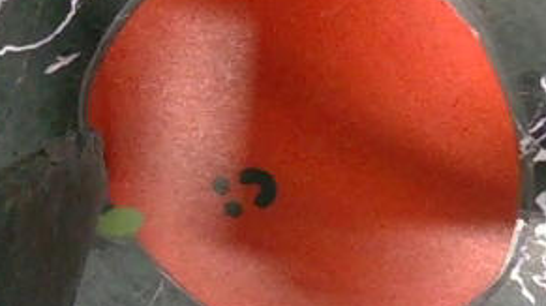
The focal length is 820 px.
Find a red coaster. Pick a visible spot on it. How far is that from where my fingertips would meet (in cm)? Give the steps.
Where the fingertips would meet: at (324, 151), depth: about 14.9 cm
Red coaster: at (303, 117), depth: about 15.0 cm
Ahead = object depth - fingertip depth = 15.0 - 14.9 = 0.1 cm
Right of the fingertips: about -0.4 cm
Down from the fingertips: about -0.6 cm
Straight-line distance = sqrt(ahead^2 + right^2 + down^2) = sqrt(0.1^2 + (-0.4)^2 + (-0.6)^2) = 0.7 cm
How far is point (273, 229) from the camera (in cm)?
15.7
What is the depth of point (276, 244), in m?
0.158
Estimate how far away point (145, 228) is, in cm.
15.8
